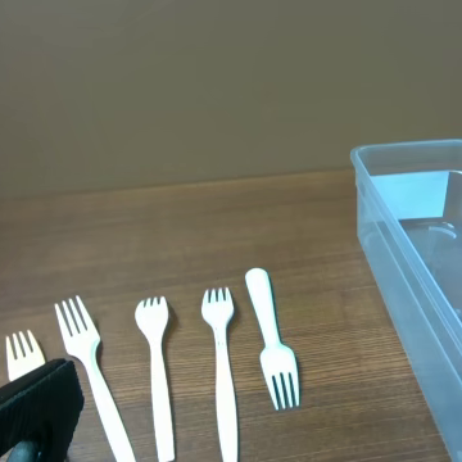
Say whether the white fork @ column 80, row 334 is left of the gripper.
yep
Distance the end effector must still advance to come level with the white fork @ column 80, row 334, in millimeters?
I'd say 211 millimeters.
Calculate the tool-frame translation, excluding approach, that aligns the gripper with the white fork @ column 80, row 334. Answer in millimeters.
Move the gripper 171 millimeters left and 163 millimeters down.
